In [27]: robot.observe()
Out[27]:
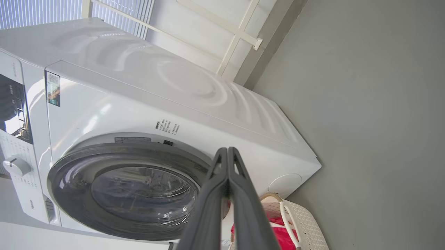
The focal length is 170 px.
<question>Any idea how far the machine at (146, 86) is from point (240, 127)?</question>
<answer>approx. 252 mm</answer>
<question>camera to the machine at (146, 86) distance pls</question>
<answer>approx. 402 mm</answer>
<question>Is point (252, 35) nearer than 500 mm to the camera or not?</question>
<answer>no</answer>
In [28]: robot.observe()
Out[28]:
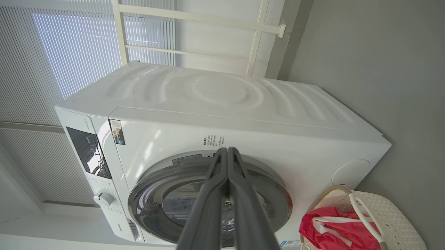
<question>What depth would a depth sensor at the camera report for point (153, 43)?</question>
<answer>approx. 1119 mm</answer>
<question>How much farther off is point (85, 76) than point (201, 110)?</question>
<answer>approx. 815 mm</answer>
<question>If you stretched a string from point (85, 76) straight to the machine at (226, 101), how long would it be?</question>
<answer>approx. 1334 mm</answer>
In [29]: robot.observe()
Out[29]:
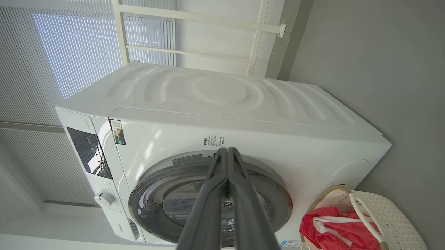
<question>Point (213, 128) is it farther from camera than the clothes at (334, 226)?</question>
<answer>no</answer>
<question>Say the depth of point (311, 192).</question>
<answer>approx. 509 mm</answer>
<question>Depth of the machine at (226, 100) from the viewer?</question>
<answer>approx. 518 mm</answer>
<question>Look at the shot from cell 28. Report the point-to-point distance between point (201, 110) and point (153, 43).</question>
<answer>approx. 960 mm</answer>
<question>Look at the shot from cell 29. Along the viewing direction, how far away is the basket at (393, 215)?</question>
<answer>approx. 359 mm</answer>
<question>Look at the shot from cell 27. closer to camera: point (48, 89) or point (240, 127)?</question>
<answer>point (48, 89)</answer>
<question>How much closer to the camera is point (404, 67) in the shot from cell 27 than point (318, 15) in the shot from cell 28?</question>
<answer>439 mm</answer>
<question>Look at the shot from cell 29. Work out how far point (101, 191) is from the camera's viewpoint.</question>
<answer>approx. 500 mm</answer>
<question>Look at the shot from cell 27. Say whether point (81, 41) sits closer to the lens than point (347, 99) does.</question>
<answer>yes</answer>
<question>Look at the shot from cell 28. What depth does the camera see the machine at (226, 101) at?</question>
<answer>approx. 514 mm</answer>
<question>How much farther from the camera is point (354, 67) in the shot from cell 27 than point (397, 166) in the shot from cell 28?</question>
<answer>109 mm</answer>
